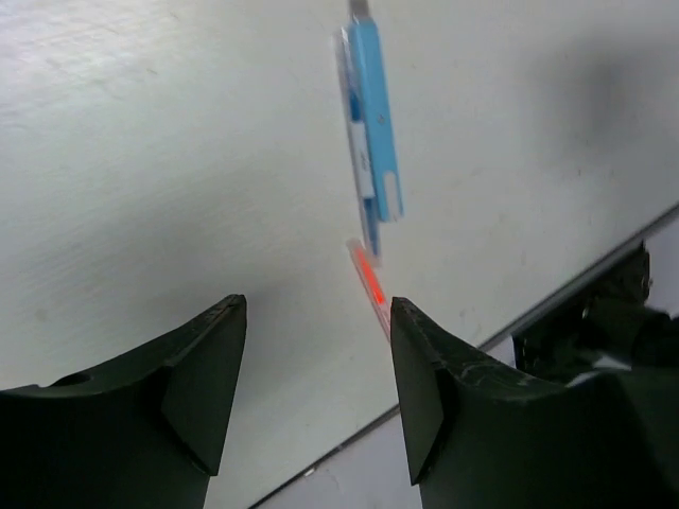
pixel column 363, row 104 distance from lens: 26.4 cm.
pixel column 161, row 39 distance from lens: 20.9 cm.
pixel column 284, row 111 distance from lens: 24.6 cm.
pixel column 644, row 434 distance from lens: 3.2 cm.
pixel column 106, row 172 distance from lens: 21.4 cm.
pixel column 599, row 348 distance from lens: 40.6 cm.
